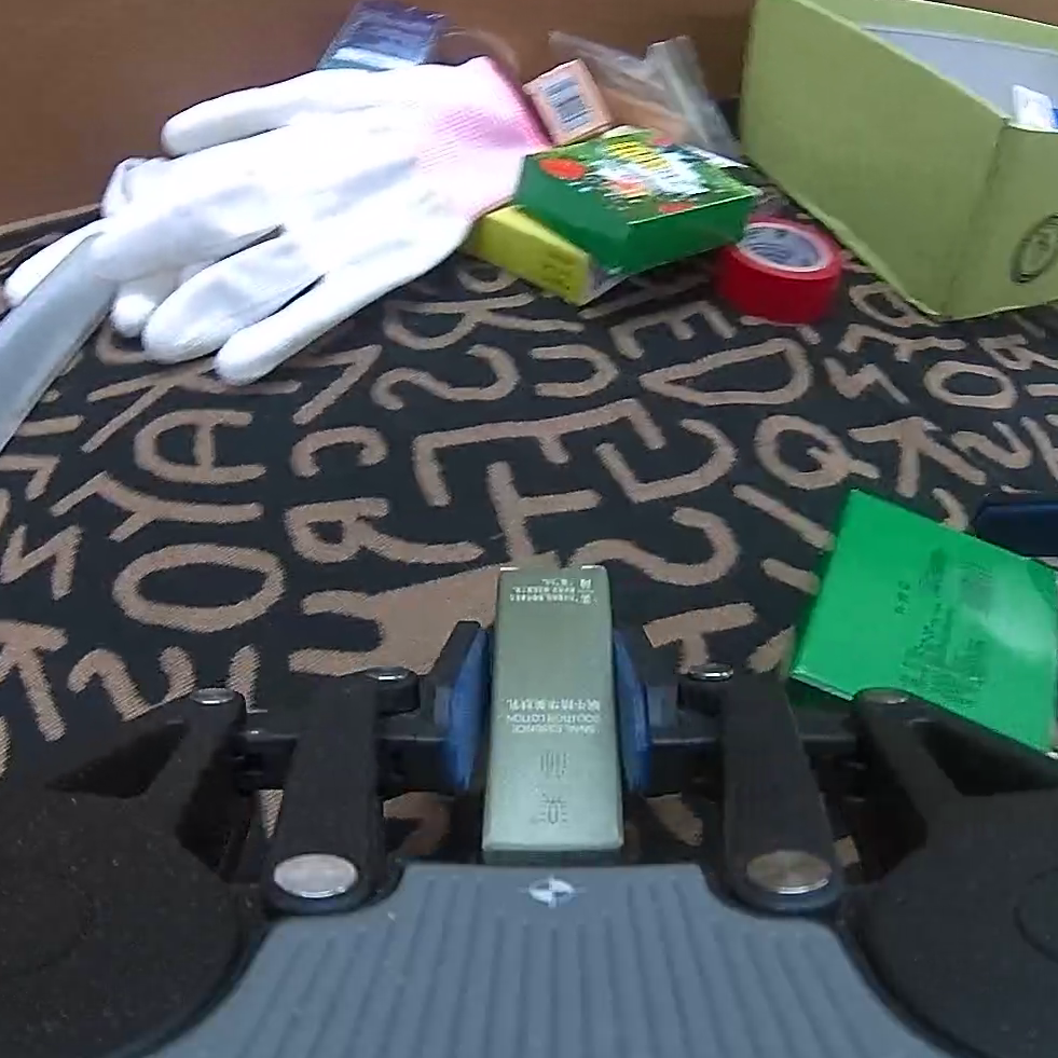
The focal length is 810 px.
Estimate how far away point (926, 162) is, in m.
0.262
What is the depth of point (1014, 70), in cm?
39.9
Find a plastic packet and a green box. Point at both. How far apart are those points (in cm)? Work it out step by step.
Plastic packet: at (659, 93), depth: about 32.6 cm
Green box: at (635, 201), depth: about 25.0 cm
Difference across the image: about 7.8 cm
Depth difference = 32.6 - 25.0 = 7.6 cm
Total distance = sqrt(difference across the image^2 + depth difference^2) = sqrt(7.8^2 + 7.6^2) = 10.9 cm
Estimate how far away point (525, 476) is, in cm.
21.0
